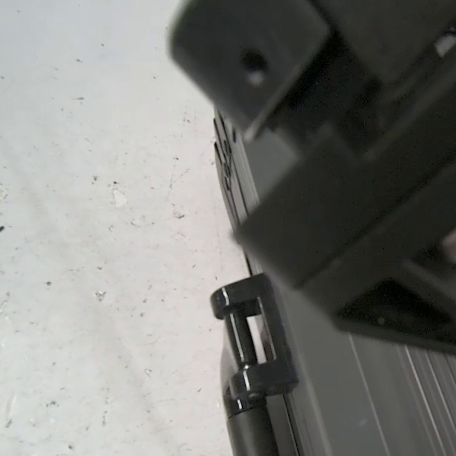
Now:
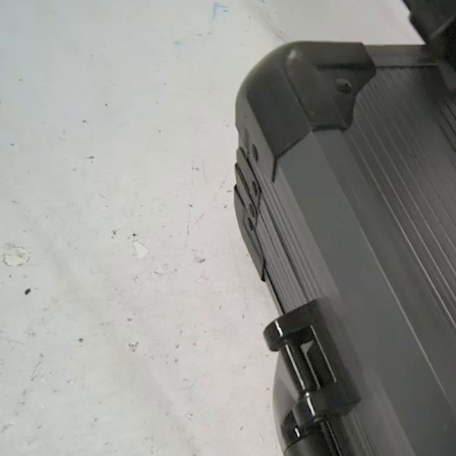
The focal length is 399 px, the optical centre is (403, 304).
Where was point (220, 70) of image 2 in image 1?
hidden
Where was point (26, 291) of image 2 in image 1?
[0, 228]
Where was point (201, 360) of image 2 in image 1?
[168, 317]
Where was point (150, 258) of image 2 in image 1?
[129, 208]
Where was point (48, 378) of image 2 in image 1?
[12, 318]
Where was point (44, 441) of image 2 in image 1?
[0, 379]
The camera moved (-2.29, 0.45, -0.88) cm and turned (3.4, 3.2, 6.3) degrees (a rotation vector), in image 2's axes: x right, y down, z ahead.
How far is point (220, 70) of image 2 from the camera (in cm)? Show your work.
Match in image 1: hidden, so can't triangulate
Depth ≈ 27.0 cm
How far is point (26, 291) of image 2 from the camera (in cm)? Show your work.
Match in image 1: (0, 228)
Lens distortion: small
Without the rotation = (0, 228) rotated by (-3.4, -3.2, -6.3) degrees = (-50, 297)
Shift in x = -50 - 26 = -76 px
Pixels from centre = -50 - 403 = -453 px
Depth = (focal length * move right - pixels from centre * move ahead) / shift = (399 * (-2.29) - (-453) * (-0.88)) / (-76) = (-913.71 - 398.64) / (-76) = -1312.35 / (-76) = 17.3 cm
